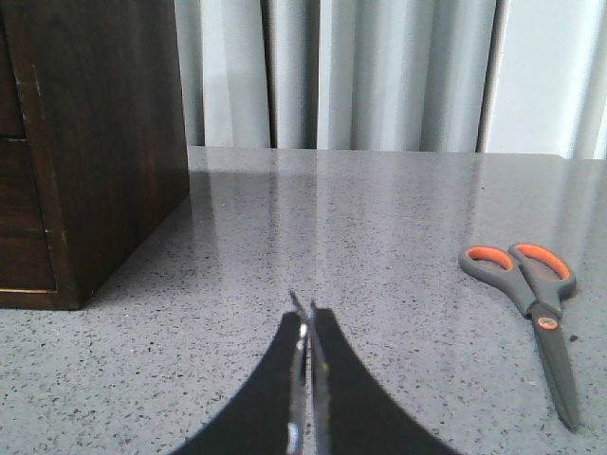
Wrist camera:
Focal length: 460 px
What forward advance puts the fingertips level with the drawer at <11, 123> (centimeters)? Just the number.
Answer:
16.6
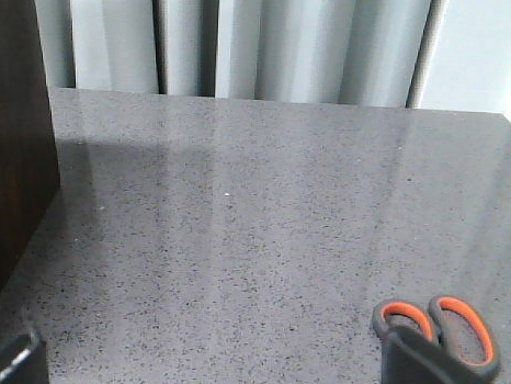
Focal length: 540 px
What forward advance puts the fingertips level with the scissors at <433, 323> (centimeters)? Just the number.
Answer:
22.2
